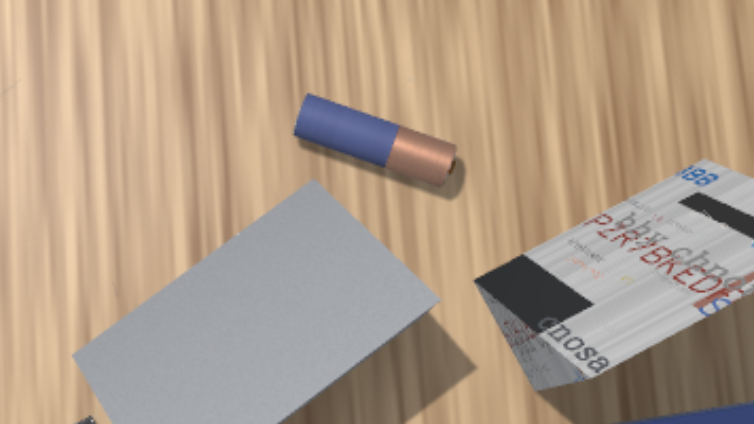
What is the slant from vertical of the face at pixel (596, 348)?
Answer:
32 deg
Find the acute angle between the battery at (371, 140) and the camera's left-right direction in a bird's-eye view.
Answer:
19 deg
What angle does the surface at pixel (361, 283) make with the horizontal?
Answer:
37 deg
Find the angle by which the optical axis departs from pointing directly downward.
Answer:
13 deg
